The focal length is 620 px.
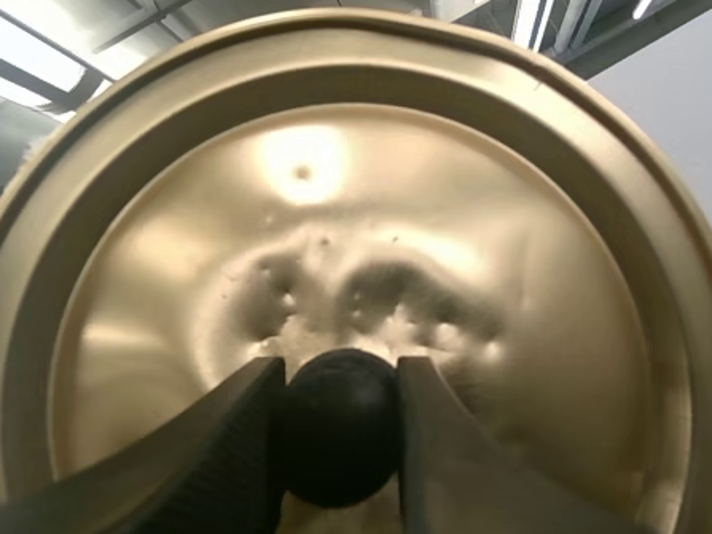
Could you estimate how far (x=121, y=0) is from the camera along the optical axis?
2113 millimetres

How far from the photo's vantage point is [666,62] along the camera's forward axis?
1.878ft

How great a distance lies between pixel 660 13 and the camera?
406.8 centimetres

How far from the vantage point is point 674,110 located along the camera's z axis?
560mm

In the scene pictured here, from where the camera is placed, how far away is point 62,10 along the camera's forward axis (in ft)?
6.846

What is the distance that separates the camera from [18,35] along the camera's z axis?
86.4 centimetres
